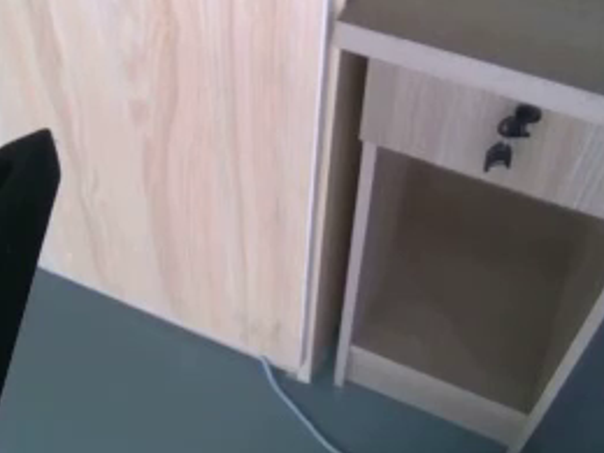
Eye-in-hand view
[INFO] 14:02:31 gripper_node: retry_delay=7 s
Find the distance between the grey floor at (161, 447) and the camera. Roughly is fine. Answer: 43 in or so.
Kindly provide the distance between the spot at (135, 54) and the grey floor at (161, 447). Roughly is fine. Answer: Just about 23 in.
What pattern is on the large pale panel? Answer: Woodgrain
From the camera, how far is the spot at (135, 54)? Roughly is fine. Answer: Approximately 30 in.
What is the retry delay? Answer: 7 s
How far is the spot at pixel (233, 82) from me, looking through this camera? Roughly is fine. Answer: I'd say 29 in.
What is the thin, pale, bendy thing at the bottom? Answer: a cable
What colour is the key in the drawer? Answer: The key in the drawer is black.
